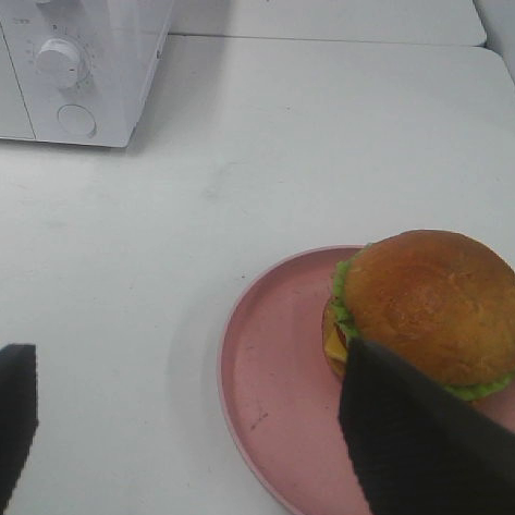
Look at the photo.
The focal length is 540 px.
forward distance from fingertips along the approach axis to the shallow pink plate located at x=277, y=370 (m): 0.225
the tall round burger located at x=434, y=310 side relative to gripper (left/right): right
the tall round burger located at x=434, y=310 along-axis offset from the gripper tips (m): 0.168
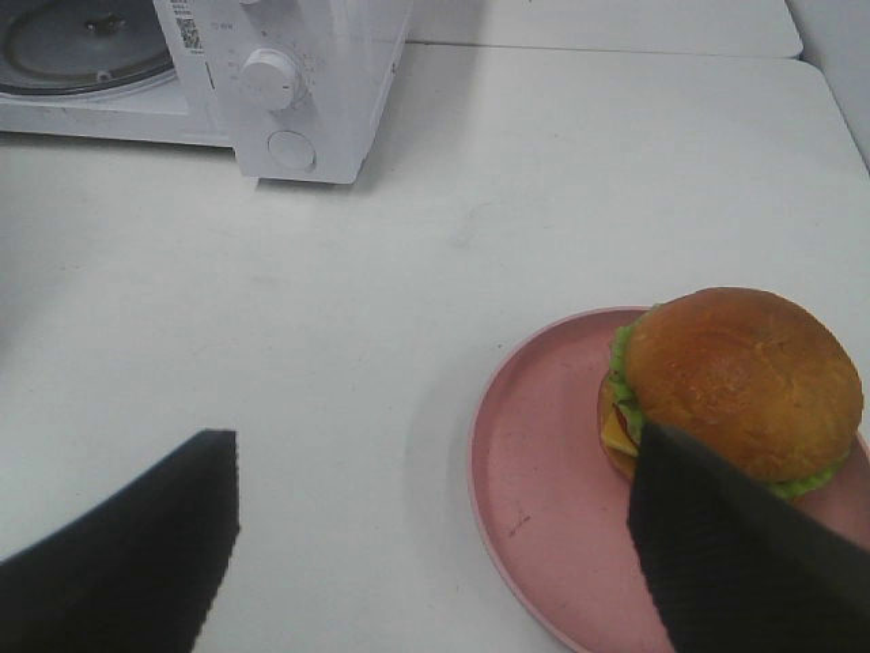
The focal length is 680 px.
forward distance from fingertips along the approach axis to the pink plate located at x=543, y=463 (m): 0.225
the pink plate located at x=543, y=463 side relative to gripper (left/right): right
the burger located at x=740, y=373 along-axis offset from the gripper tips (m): 0.172
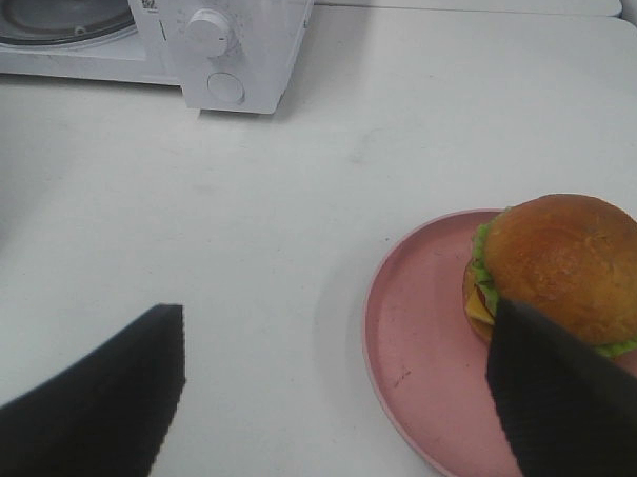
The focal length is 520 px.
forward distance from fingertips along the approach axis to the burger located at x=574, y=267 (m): 0.169
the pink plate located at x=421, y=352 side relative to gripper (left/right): right
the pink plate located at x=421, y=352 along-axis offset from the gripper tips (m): 0.210
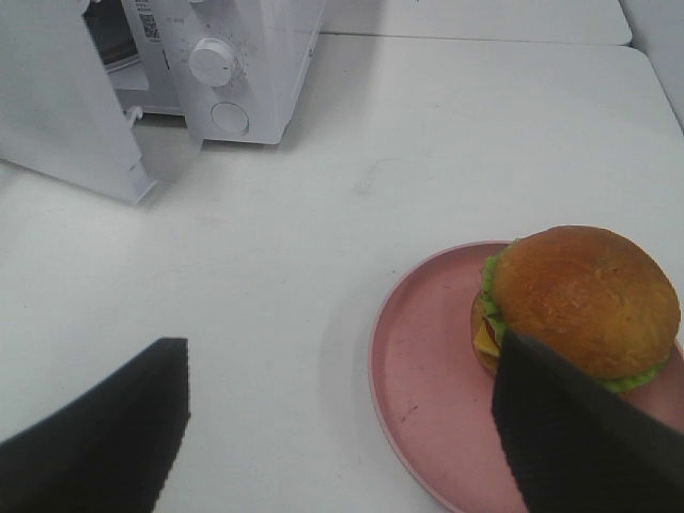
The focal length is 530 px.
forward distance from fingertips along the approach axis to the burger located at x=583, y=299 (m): 0.170
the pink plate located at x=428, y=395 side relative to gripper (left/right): right
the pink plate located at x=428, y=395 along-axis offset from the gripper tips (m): 0.204
